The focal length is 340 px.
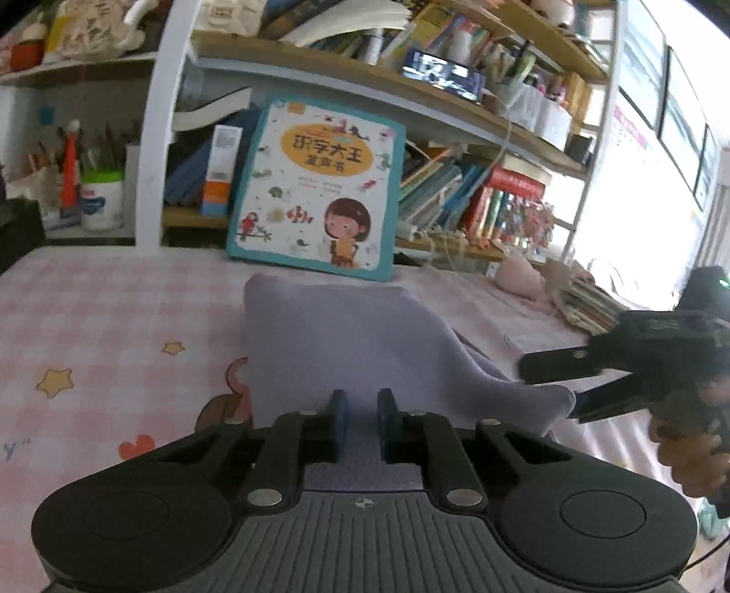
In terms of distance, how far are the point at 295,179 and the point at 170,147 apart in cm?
25.1

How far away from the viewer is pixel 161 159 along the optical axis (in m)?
0.380

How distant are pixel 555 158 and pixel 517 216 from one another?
0.189 meters

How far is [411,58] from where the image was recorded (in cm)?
47.6

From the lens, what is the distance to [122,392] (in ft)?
0.638

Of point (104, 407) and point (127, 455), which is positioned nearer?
point (127, 455)

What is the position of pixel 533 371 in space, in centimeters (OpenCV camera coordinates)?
(9.5, 3.2, 17.5)

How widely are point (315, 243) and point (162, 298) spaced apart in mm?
229

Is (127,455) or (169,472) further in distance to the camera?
(127,455)

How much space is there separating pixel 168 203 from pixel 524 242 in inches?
31.16

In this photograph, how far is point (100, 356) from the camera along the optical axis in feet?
0.705

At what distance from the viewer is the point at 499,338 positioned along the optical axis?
41.5cm

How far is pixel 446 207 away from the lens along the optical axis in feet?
2.287

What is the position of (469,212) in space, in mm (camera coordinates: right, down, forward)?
(235, -232, 721)

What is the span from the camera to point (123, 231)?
18.04 inches

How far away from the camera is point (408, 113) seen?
0.649 m

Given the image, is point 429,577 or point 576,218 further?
point 576,218

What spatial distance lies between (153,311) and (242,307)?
0.314 feet

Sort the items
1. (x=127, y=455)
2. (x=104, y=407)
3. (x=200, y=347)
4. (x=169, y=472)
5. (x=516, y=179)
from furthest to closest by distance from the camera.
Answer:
1. (x=516, y=179)
2. (x=200, y=347)
3. (x=104, y=407)
4. (x=127, y=455)
5. (x=169, y=472)

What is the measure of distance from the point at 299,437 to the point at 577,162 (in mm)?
891

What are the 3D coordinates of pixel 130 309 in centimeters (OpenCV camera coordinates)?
(-23.5, -0.5, 28.3)

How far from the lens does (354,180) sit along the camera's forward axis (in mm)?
495

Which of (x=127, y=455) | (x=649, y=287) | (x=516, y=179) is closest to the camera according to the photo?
(x=127, y=455)
